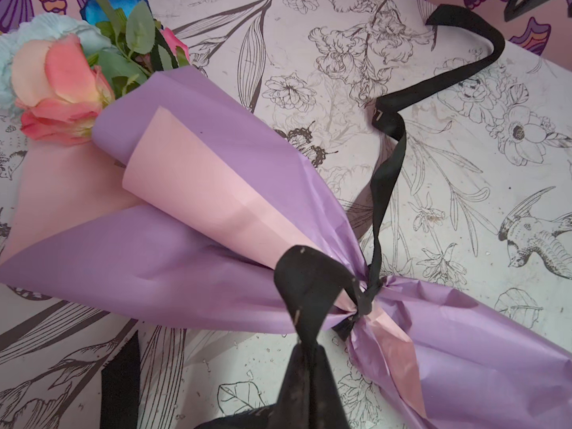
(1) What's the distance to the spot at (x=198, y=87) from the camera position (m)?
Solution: The depth is 0.242 metres.
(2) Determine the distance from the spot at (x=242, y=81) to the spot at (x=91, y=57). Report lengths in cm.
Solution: 14.3 centimetres
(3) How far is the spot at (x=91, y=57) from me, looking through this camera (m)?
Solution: It's about 0.262 metres away.
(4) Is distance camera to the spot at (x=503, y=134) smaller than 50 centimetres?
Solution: Yep.
